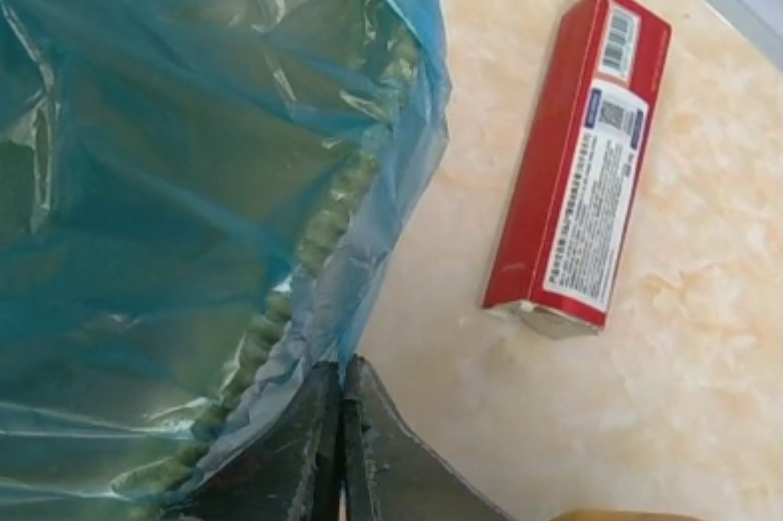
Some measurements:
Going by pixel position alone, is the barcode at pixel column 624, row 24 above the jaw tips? Yes
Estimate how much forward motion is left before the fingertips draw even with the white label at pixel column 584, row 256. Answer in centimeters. 17.0 centimeters
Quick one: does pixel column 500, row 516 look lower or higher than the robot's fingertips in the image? Lower
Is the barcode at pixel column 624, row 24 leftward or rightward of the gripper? Right
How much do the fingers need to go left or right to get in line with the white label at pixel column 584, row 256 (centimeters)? Right 11.2 centimeters
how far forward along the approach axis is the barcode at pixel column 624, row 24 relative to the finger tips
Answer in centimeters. 29.1 centimeters
